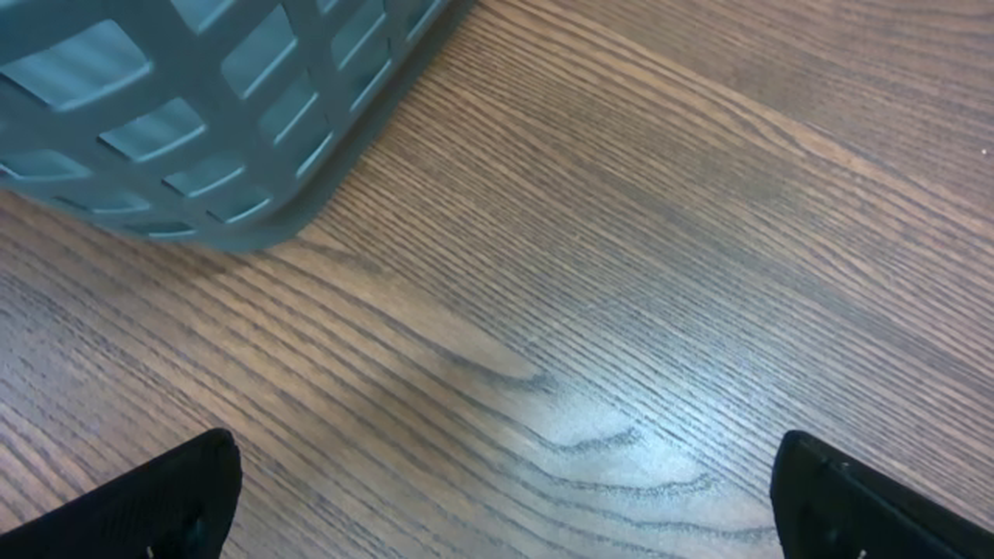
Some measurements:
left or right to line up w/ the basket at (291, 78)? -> Left, I think.
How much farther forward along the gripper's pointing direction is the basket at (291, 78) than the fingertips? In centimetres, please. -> Roughly 7.1 centimetres ahead of the tips.
